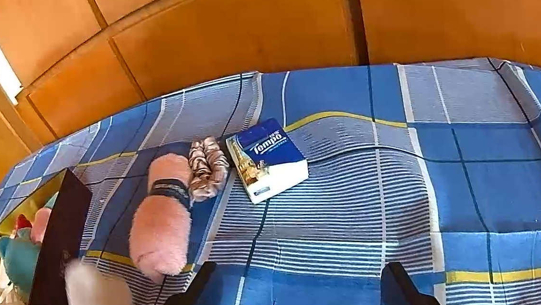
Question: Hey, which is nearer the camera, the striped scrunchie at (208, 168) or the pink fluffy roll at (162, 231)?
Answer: pink fluffy roll

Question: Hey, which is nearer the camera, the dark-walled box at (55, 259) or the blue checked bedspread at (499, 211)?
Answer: blue checked bedspread

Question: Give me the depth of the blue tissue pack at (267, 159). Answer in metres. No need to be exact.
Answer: 0.23

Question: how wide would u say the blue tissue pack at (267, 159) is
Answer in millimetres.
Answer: 53

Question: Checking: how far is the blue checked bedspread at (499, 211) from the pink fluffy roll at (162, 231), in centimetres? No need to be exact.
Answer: 25

